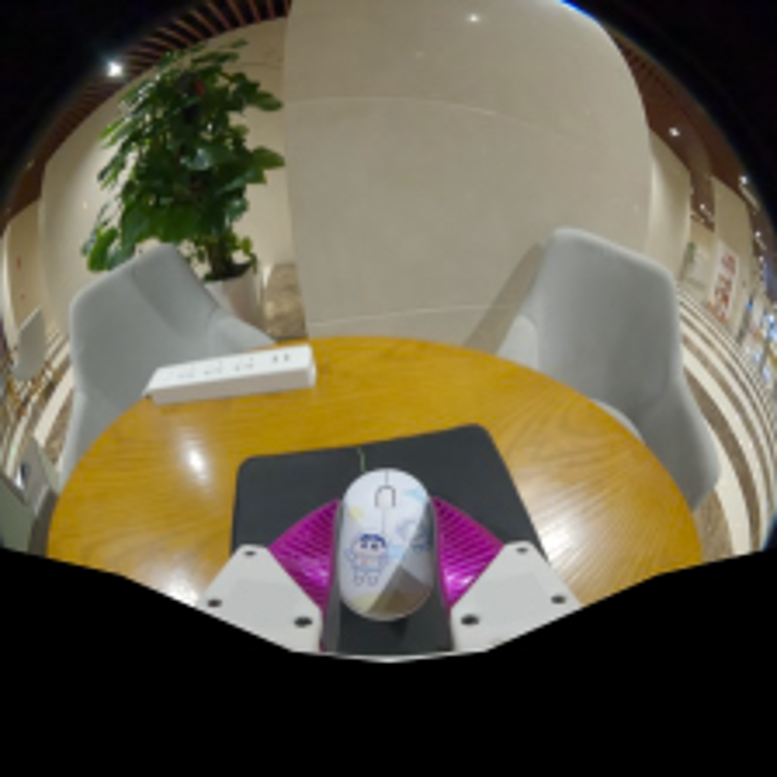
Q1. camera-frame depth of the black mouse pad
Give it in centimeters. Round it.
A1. 26cm

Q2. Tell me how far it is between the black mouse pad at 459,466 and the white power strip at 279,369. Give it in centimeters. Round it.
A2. 22cm

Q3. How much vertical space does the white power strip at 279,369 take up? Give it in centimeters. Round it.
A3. 3cm

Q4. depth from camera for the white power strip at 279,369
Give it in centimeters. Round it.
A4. 33cm

